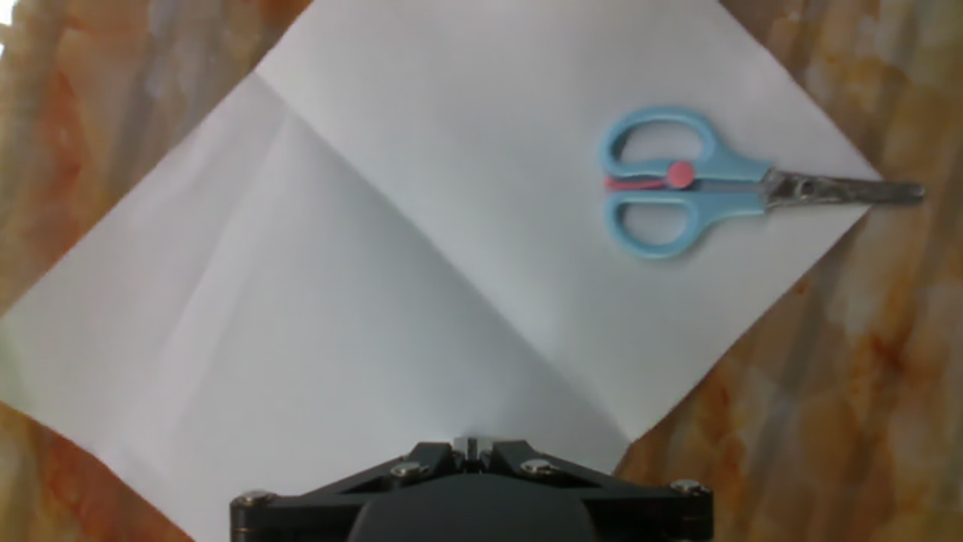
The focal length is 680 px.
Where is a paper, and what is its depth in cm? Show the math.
Location: (355, 291)
Endpoints: (241, 85), (618, 457)
Apparent size = √((618 - 241)² + (457 - 85)²) = 530 px
Actual size ≈ 20.3 cm
Depth = focal length · actual size / apparent size = 680 · 20.3 / 530 = 26.0 cm
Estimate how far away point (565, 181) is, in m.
0.261
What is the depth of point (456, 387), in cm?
26.4
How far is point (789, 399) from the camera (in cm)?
27.3
